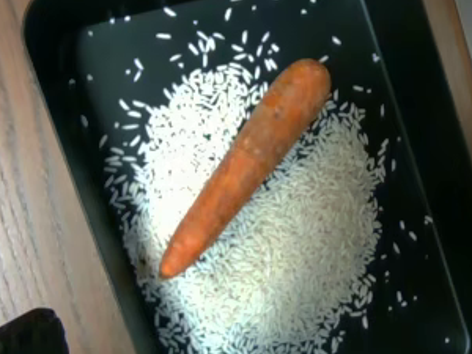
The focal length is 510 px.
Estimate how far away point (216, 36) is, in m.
0.266
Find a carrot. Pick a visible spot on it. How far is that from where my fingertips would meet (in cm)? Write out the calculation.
Where the fingertips would meet: pixel (299, 334), depth ≈ 9.5 cm
Carrot: pixel (288, 107), depth ≈ 25.1 cm
Ahead = object depth - fingertip depth = 25.1 - 9.5 = 15.6 cm
Right of the fingertips ≈ -0.7 cm
Down from the fingertips ≈ -5.6 cm
Total distance = √(ahead² + right² + down²) = √(15.6² + (-0.7)² + (-5.6)²) = 16.6 cm
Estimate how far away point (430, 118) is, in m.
0.286
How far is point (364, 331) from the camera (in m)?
0.288
